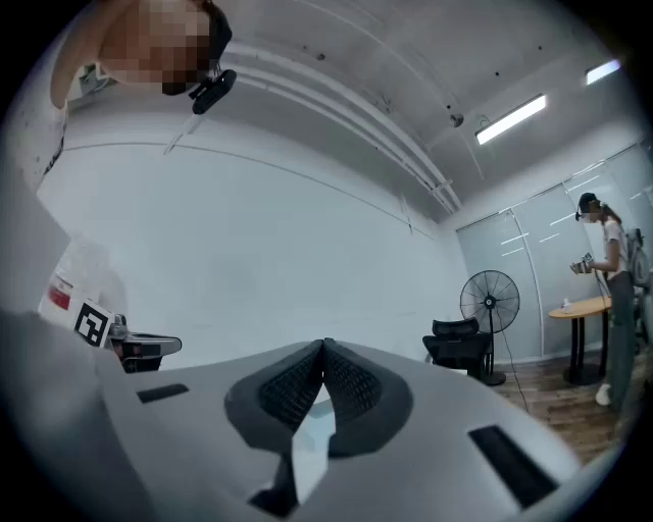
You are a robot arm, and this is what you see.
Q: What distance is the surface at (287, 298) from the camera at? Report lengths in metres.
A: 0.78 m
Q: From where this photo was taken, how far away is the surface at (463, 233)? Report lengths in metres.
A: 2.12 m
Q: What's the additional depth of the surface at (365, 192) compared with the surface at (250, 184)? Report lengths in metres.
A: 0.63 m
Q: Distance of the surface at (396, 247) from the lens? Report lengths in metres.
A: 1.46 m
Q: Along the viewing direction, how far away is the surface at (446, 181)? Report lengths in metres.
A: 1.65 m
